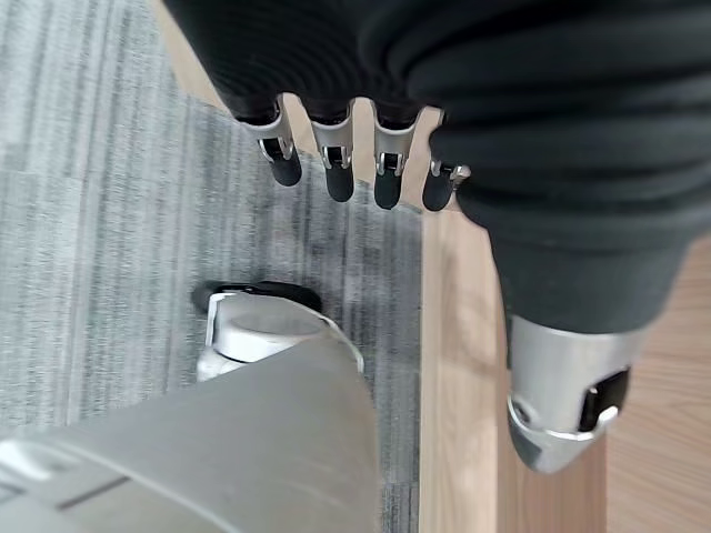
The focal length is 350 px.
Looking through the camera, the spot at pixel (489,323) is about 57.3 cm away.
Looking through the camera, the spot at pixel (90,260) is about 47.5 cm away.
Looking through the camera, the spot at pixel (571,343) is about 6.3 cm away.
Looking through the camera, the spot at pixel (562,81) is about 4.4 cm away.
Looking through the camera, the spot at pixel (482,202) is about 5.9 cm away.
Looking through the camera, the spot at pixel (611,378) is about 6.5 cm away.
